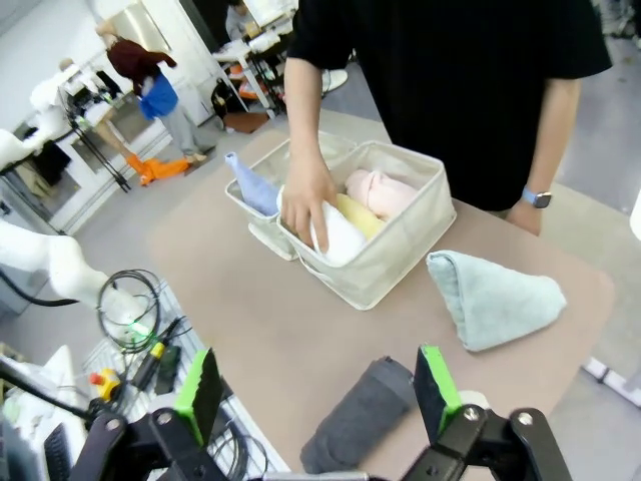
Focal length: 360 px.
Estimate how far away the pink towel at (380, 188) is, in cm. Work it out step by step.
Physical size ≈ 7.7 cm
Opposite edges: (367, 208), (388, 177)
Size in the image = sqrt((388 - 367)^2 + (208 - 177)^2) = 37 px
Depth = focal length * physical size / size in the image = 360 * 7.7 / 37 = 74.9 cm
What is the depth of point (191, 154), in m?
3.344
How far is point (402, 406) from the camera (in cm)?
47.4
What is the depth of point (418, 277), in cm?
65.6
